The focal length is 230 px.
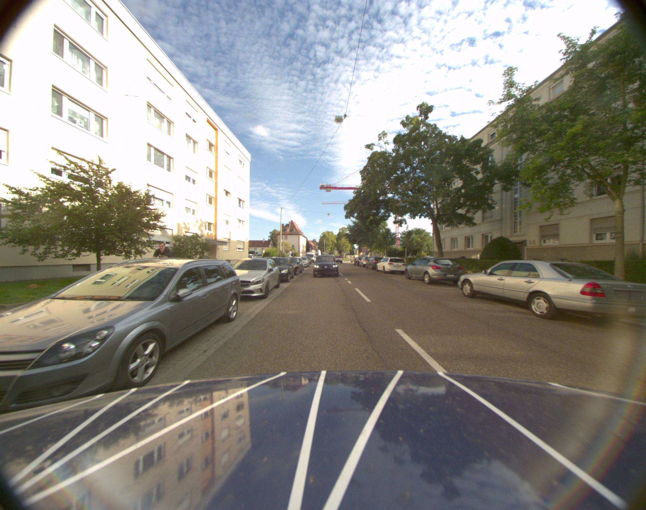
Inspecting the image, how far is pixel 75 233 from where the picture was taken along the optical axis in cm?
766

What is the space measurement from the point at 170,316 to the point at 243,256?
28910 mm

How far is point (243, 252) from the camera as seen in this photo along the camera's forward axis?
30.5m

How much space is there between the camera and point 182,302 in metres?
3.37

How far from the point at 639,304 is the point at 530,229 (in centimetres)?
1993

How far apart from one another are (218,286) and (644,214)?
22334 millimetres

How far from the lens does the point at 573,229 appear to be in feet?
54.7

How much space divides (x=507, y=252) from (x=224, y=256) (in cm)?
2633

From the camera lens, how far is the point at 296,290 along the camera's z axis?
10.9m

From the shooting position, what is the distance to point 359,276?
18.5 m

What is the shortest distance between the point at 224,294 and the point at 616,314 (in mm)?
8009

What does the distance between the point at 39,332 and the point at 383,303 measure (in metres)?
7.81

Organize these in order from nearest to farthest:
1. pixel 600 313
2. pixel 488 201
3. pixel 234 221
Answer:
pixel 600 313, pixel 488 201, pixel 234 221

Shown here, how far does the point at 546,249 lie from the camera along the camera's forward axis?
18802 millimetres

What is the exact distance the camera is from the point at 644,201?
13.0 meters

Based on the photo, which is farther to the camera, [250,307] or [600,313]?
[250,307]

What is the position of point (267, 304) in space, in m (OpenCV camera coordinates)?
(-2.01, 1.65, 8.06)

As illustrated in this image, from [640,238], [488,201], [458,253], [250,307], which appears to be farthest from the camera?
[458,253]

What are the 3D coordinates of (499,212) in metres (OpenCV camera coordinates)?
(18.30, -4.68, 23.66)

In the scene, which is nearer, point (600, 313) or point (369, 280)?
point (600, 313)

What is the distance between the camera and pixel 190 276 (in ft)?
13.3

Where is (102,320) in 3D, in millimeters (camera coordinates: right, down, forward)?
(-2638, 746, 2695)

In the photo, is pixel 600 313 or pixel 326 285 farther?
pixel 326 285
